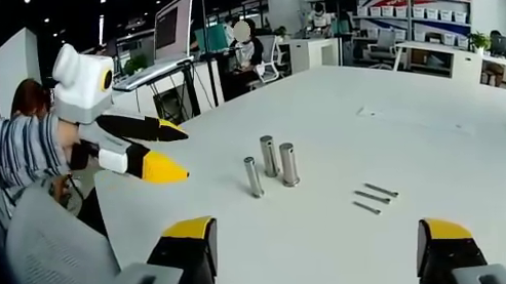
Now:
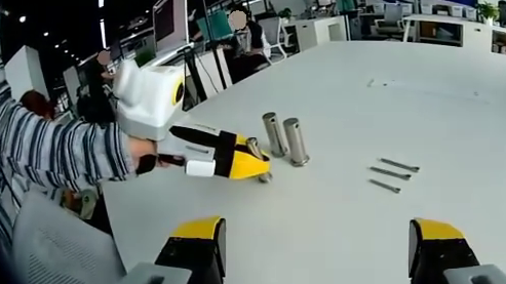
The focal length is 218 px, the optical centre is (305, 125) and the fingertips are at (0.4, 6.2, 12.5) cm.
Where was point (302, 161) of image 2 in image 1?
[293, 182]
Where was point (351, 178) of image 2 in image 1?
[337, 200]
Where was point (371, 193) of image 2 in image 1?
[354, 214]
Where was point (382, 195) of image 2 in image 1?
[365, 216]
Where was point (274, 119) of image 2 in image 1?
[270, 142]
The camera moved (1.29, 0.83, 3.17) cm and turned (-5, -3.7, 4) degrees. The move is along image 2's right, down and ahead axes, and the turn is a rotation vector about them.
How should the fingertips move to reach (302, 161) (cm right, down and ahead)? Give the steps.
In image 1: (293, 182)
Lens distortion: small
Corrected for the turn = (293, 182) rotated by (5, 3.7, -4) degrees = (310, 162)
Disparity in x = 310 - 302 = 8 px, too small to triangulate
Estimated depth ≈ 29.3 cm
Right of the camera = (x - centre x) · depth / focal length = (302 - 305) · 29.3 / 218 = -0.4 cm
Down from the camera = (y - centre y) · depth / focal length = (161 - 125) · 29.3 / 218 = 4.8 cm
Offset = (right, down, depth) - fingertips = (-0.4, 4.8, 29.3) - (0.4, 6.2, 12.5) = (-0.8, -1.4, 16.8) cm
Between the fingers? no
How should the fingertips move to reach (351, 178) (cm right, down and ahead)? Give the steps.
In image 1: (337, 200)
Lens distortion: small
Corrected for the turn = (337, 200) rotated by (5, 3.7, -4) degrees = (355, 177)
Disparity in x = 355 - 351 = 4 px, too small to triangulate
Estimated depth ≈ 25.8 cm
Right of the camera ≈ 5.6 cm
Down from the camera ≈ 6.6 cm
Offset = (right, down, depth) - fingertips = (5.6, 6.6, 25.8) - (0.4, 6.2, 12.5) = (5.2, 0.4, 13.3) cm
Between the fingers? no
